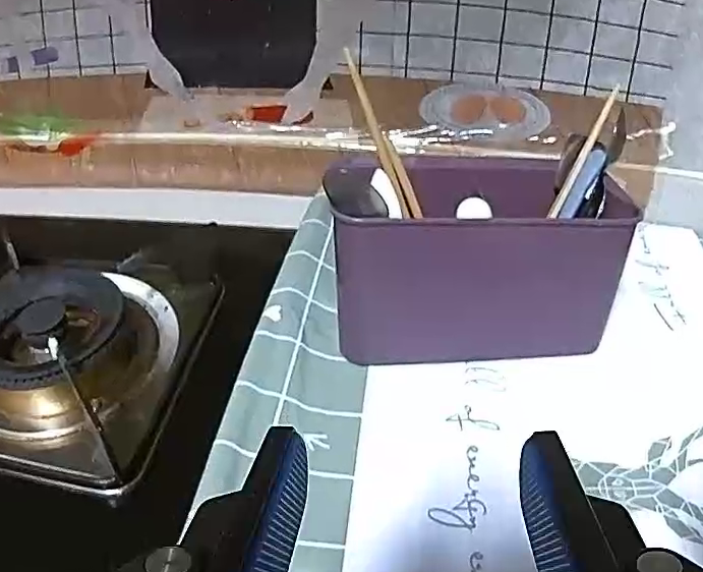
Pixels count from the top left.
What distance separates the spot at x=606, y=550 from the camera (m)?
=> approx. 0.076 meters
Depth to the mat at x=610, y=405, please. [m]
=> approx. 0.368 meters
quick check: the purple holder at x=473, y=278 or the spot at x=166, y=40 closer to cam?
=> the purple holder at x=473, y=278
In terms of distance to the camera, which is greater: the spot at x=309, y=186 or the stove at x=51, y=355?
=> the spot at x=309, y=186
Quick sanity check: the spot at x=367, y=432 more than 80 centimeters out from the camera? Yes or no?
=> no
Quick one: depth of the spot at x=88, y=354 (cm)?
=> approx. 35.4 centimeters
